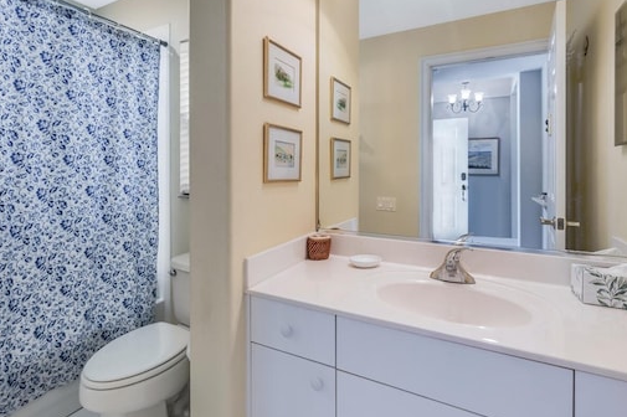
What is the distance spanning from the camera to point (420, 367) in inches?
34.5

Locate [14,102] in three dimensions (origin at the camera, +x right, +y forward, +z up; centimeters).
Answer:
(-131, 141, 46)

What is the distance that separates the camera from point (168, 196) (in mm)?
2148

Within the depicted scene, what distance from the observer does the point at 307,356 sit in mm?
1021

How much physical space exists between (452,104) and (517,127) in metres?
0.25

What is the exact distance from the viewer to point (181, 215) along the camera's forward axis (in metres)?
2.16

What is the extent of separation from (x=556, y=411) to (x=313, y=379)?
57cm

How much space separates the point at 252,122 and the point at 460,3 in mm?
963

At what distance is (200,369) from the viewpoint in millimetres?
1136

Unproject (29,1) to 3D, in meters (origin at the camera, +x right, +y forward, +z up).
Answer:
(-1.27, 1.44, 0.92)

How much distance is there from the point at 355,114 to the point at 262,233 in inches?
30.0

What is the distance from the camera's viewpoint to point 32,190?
4.84ft

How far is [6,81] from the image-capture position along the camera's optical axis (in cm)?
139

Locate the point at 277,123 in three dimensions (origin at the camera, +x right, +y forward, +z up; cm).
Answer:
(-14, 128, 32)

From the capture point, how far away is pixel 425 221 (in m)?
1.44

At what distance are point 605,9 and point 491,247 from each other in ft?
2.75

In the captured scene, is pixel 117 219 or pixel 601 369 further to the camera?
pixel 117 219

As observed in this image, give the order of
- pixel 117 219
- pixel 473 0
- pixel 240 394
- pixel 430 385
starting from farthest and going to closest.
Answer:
pixel 117 219, pixel 473 0, pixel 240 394, pixel 430 385

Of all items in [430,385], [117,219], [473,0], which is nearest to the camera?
[430,385]

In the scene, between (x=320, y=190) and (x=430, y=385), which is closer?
(x=430, y=385)

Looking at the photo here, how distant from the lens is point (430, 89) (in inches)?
58.2

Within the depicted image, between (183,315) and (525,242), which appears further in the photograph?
(183,315)

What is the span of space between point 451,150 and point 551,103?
0.35 metres
